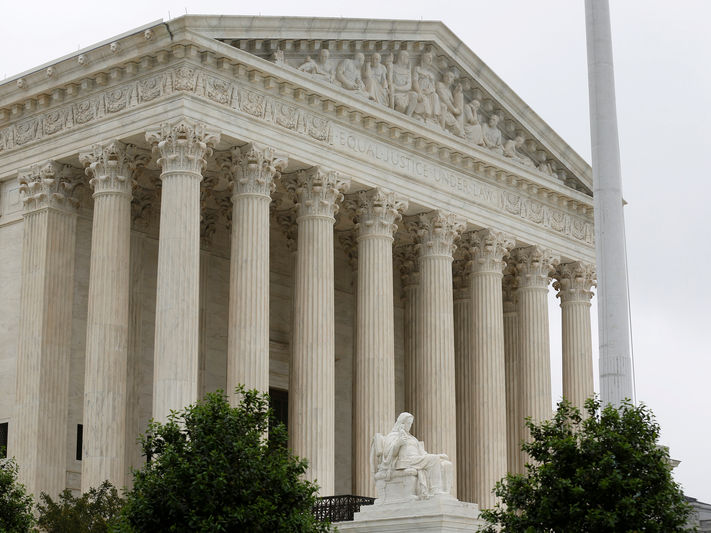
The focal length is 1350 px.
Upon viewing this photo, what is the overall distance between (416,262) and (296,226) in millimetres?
6239

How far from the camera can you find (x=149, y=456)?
27.6 metres

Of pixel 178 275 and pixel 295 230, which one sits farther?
pixel 295 230

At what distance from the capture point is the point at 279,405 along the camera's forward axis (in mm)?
51810

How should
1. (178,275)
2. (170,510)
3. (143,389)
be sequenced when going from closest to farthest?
(170,510), (178,275), (143,389)

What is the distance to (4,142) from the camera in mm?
44985

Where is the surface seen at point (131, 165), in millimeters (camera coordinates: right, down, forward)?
(-6977, -3146, 42191)

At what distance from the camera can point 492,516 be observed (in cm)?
2620

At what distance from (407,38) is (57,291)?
1546 centimetres

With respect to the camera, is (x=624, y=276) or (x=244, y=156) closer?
(x=624, y=276)

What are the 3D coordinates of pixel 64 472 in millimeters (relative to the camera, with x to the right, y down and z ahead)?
(-9124, 6459, 42492)

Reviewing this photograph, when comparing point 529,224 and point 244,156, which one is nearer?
point 244,156

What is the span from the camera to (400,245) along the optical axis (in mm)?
55454

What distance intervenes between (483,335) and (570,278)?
21.6ft

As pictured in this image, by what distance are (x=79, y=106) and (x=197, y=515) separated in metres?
20.6

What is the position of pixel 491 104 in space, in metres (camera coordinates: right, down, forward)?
(5.27, -6.28, 52.39)

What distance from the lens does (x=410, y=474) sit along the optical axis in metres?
36.7

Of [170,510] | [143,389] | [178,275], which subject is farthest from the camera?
[143,389]

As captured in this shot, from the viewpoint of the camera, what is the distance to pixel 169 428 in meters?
27.6

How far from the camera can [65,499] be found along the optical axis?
36574 mm

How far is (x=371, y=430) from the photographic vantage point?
44810 mm

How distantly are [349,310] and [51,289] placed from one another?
1600cm

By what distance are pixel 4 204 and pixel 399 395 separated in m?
18.5
